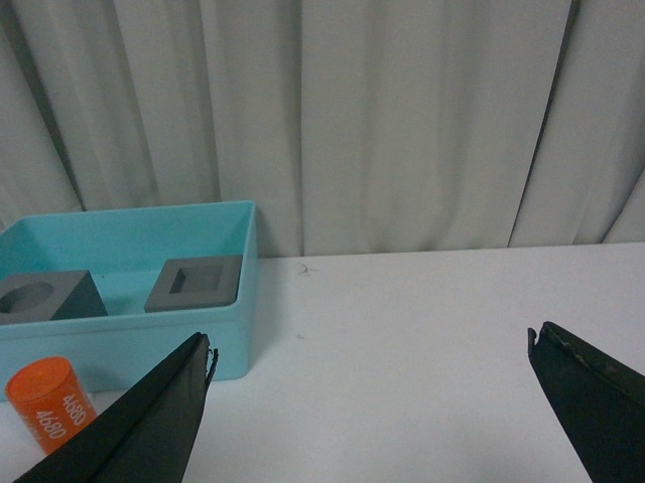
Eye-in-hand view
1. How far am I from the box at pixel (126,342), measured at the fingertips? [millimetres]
The straight-line distance between the gripper tips and the box at pixel (126,342) is 340 mm.
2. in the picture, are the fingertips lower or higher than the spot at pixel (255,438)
In the picture, the fingertips appear higher than the spot at pixel (255,438).
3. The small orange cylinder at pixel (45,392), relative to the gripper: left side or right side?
For alignment with the small orange cylinder at pixel (45,392), the direction of travel is left.
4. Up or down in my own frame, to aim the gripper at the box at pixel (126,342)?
To aim directly at the box at pixel (126,342), the end effector must shift, in its own frame, down.
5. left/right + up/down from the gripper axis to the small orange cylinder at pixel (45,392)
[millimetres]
In the gripper frame, pointing the fingers straight at the small orange cylinder at pixel (45,392) calls for a shift of 226 mm left and 187 mm down.
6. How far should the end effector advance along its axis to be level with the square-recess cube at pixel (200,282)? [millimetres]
Along where the gripper points, the separation between its tips and the square-recess cube at pixel (200,282) is 291 mm.
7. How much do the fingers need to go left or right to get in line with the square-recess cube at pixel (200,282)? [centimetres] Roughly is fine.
Lining my fingers up with the square-recess cube at pixel (200,282) takes a sideways move of 15 cm left.
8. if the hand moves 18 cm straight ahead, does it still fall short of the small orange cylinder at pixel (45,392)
No.
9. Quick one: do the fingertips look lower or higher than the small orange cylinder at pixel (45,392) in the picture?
The fingertips are higher in the picture.
